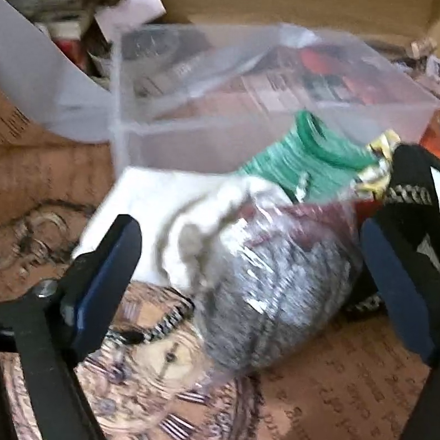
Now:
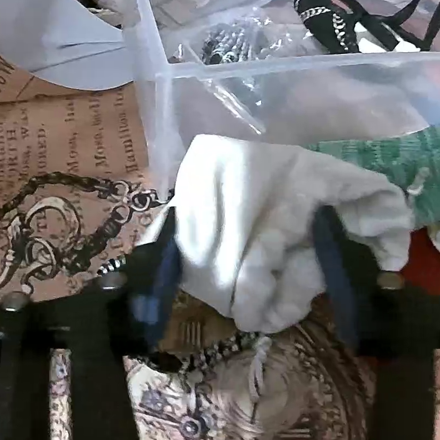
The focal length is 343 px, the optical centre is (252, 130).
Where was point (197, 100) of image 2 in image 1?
[139, 147]
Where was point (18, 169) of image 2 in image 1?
[30, 194]
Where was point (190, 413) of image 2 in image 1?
[115, 364]
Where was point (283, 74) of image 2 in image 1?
[199, 130]
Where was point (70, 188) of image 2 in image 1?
[65, 209]
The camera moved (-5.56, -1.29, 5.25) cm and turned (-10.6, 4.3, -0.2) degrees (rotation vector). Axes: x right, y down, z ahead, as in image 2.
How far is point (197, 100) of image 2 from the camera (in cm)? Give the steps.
Match in image 1: (139, 147)
Lens distortion: too large to triangulate
Depth: about 12.2 cm
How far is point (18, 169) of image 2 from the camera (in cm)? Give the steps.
Match in image 1: (30, 194)
Lens distortion: too large to triangulate
Depth: about 15.5 cm
